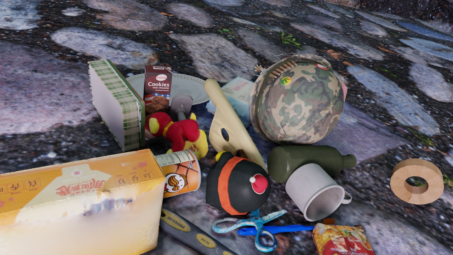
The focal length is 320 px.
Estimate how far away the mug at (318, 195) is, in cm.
59.4
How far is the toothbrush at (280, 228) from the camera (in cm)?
54.9
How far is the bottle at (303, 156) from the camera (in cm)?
66.7
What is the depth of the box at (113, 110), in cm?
67.2
